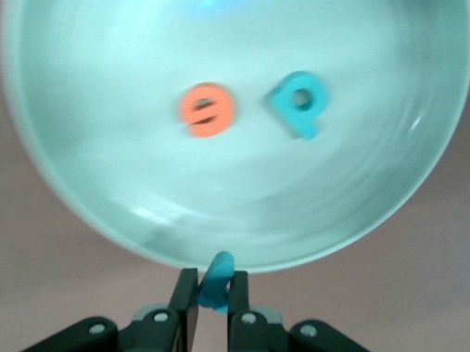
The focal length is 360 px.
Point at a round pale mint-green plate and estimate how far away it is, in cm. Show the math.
Location: (117, 23)
Edge pixels: (9, 105), (463, 105)
Size in the image = 463 − 9 = 454 px
Actual size ≈ 21.8 cm
Depth = focal length × actual size ÷ size in the image = 360 × 21.8 ÷ 454 = 17.3 cm
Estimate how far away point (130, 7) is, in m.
0.156
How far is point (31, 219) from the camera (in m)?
0.211
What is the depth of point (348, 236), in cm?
19.9
